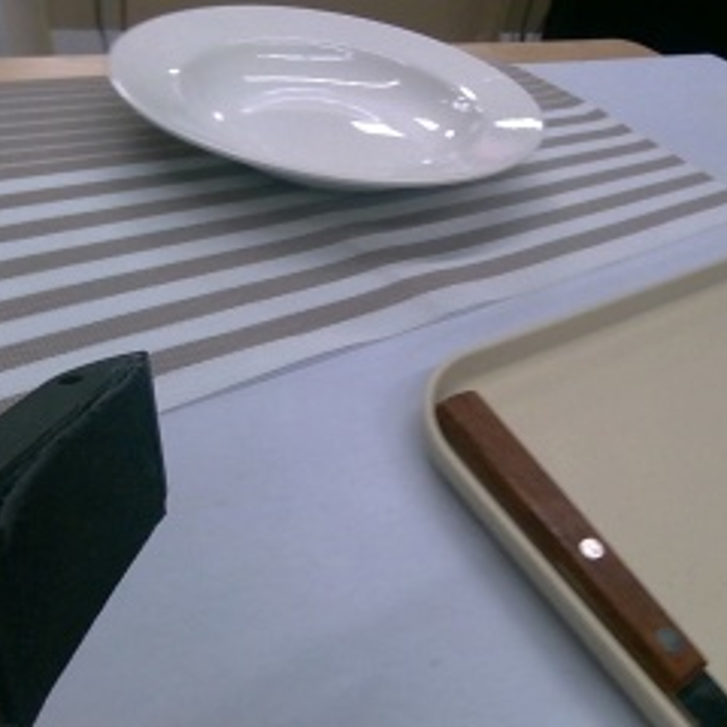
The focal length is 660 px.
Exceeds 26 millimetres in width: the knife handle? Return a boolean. False
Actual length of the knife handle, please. ~96 millimetres
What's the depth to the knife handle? ~175 millimetres
